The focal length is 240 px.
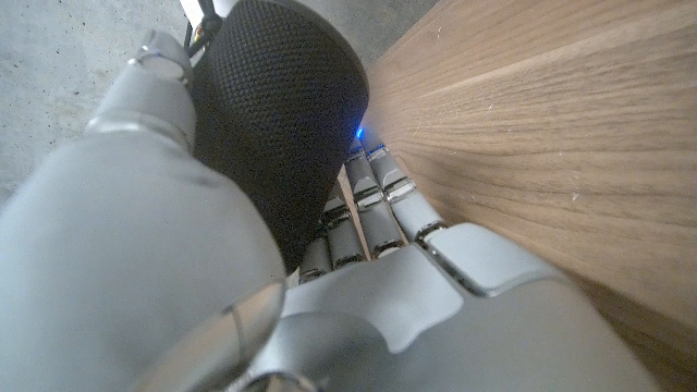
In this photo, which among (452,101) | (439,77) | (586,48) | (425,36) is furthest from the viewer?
(425,36)

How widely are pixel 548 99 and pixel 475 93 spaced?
2.76 inches

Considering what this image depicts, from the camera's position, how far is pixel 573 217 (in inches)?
4.97

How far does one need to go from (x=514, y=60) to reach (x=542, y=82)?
3.5 cm

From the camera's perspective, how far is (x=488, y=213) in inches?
7.00

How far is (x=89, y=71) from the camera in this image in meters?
0.618

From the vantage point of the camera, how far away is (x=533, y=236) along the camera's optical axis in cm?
14.4

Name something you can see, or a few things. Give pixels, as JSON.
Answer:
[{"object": "speaker", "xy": [278, 108]}]

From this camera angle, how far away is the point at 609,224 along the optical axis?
0.367ft

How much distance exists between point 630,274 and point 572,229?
0.027 metres

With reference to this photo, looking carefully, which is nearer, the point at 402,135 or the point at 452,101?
the point at 452,101

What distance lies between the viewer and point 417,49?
339 mm

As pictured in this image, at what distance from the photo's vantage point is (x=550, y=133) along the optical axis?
144mm

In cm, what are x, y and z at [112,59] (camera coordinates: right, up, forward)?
(-58.9, 33.5, 62.4)

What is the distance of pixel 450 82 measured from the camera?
25.0 cm

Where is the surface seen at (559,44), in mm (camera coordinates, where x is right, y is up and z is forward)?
(131, 88, 148)

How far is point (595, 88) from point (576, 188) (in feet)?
0.159

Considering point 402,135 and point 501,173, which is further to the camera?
point 402,135
